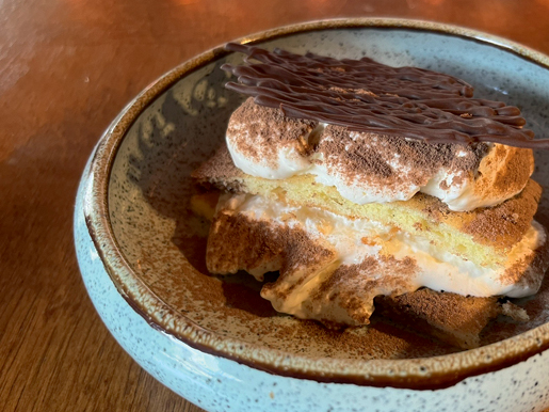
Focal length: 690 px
wondering how long the dessert bottom layer seen at column 354, row 260 is
No need to be exact.
Answer:
11 centimetres.
What's the z-distance of the chocolate drizzle from the camera? No need to be exact.
Answer:
22 centimetres.
